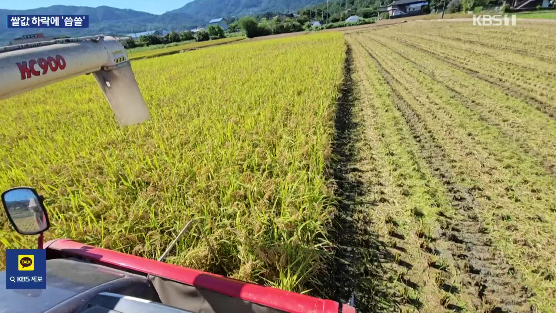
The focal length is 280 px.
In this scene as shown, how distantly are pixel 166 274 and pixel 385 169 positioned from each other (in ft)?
9.24

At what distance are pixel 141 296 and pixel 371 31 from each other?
33813mm

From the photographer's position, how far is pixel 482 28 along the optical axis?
1945 centimetres

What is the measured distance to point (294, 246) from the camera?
6.56ft

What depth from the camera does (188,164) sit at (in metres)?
3.02

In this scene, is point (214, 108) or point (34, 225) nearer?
point (34, 225)

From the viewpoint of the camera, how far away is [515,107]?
16.2ft

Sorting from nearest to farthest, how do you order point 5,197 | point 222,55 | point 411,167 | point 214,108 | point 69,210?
point 5,197
point 69,210
point 411,167
point 214,108
point 222,55

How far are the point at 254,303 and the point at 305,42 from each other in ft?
69.6

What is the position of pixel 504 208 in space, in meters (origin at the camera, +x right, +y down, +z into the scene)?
(2.04, 0.47, 2.52)

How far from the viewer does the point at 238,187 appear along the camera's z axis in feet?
8.71

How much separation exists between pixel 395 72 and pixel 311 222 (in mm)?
7991

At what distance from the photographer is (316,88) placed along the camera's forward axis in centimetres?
630

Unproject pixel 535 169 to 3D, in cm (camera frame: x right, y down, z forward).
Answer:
(282, 15, 307)

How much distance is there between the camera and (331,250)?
219 cm

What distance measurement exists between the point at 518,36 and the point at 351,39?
1122 centimetres

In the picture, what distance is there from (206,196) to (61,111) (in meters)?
6.11

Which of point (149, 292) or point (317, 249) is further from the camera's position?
point (317, 249)

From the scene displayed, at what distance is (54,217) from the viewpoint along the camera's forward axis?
2355 millimetres

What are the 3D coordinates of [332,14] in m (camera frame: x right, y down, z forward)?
(15.38, -39.82, 77.70)

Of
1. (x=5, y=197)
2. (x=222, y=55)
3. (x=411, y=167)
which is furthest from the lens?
(x=222, y=55)

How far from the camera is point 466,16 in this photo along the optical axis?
1380 inches

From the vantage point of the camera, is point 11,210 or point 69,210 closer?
point 11,210
